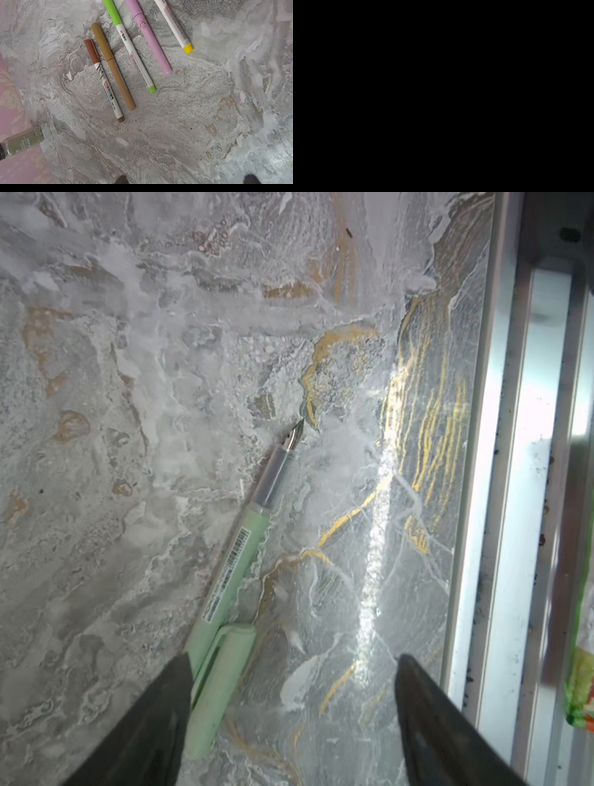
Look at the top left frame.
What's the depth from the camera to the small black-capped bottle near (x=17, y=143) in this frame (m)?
Roughly 0.706 meters.

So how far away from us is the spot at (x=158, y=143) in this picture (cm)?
I'd estimate 35.1 centimeters.

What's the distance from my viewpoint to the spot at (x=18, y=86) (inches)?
Roughly 31.1 inches from the viewpoint.

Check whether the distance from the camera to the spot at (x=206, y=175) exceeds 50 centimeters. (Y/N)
N

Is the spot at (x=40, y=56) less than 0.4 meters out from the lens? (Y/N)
N

